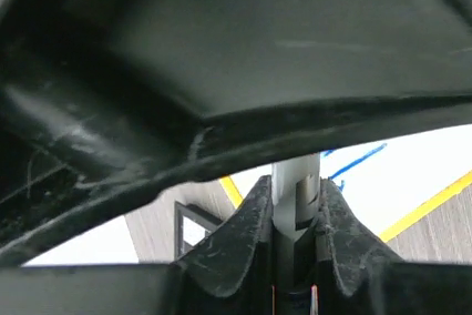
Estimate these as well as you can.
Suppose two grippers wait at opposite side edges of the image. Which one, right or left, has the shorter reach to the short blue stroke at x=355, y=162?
right
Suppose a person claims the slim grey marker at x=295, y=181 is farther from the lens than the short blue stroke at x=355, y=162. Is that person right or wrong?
wrong
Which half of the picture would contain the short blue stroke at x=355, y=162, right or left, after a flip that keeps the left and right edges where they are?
right
